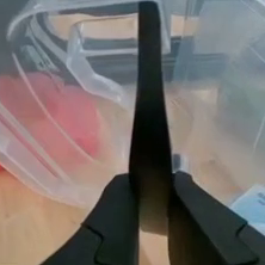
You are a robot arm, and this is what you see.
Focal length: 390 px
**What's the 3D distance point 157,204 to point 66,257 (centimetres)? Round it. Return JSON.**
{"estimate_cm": 4}

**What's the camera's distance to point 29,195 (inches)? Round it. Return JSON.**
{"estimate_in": 12}

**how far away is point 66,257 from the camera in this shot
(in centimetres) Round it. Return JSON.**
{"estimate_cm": 6}

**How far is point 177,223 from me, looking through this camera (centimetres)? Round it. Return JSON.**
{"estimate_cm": 9}

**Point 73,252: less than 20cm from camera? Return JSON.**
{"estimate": true}

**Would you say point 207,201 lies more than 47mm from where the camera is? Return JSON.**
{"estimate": true}

